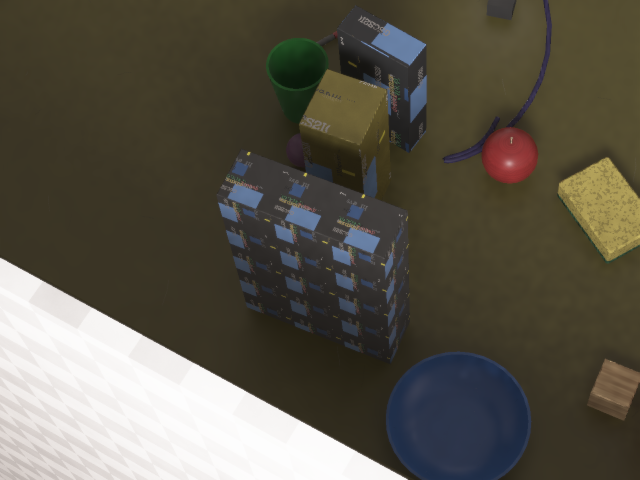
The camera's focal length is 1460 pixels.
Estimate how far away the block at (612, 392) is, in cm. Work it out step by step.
True size ≈ 5.4 cm
Edge pixels: (604, 412), (624, 366)
Size in pixels = √((624 - 604)² + (412 - 366)²) = 50 px
Distance from the camera = focal length × true size / size in pixels = 1460 × 5.4 / 50 = 157.7 cm
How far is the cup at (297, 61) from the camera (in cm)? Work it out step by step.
True size ≈ 7.8 cm
Edge pixels: (278, 100), (309, 39)
Size in pixels = √((309 - 278)² + (100 - 39)²) = 68 px
Distance from the camera = focal length × true size / size in pixels = 1460 × 7.8 / 68 = 167.5 cm
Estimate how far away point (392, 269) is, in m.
1.393
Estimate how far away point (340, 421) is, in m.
1.556
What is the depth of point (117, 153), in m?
1.717
